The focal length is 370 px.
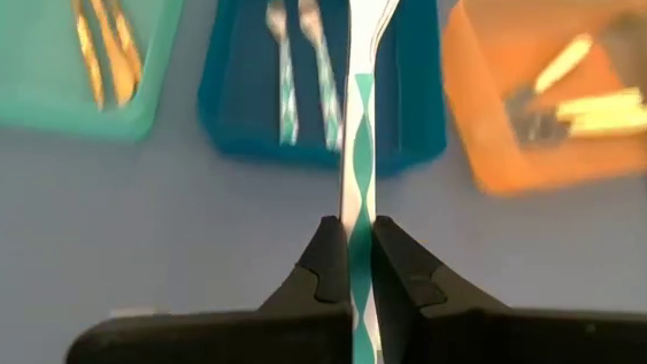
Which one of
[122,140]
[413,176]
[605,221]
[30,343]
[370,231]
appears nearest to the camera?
[370,231]

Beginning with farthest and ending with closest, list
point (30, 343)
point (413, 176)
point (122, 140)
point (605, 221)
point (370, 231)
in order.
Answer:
point (605, 221), point (413, 176), point (122, 140), point (30, 343), point (370, 231)

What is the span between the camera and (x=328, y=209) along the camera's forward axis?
0.310 metres

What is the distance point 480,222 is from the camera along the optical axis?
338 millimetres

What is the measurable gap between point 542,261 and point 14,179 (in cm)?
43.5

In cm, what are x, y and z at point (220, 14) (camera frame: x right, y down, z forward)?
(-8.0, -13.0, 28.7)

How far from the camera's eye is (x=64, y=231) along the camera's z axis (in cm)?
26.1

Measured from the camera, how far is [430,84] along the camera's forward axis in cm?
31.1

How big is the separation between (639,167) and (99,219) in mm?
489

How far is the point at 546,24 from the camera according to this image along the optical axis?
414mm

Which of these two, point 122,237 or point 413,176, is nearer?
point 122,237

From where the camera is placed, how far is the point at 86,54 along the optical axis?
30.0cm

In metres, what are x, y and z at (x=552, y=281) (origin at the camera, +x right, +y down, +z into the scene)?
(0.204, 0.089, 0.335)

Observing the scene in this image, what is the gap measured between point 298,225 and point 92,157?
166 mm

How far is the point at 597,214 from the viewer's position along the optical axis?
370 millimetres

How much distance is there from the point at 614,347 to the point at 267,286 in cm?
26.2

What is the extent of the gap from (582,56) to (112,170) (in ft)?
1.610

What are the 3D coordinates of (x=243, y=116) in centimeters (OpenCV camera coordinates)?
(-6.9, -5.6, 31.9)

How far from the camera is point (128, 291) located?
258 millimetres

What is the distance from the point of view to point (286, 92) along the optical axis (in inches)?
13.09

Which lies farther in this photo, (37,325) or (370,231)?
(37,325)

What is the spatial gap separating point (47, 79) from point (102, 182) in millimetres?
98

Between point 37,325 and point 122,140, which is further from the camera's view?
point 122,140
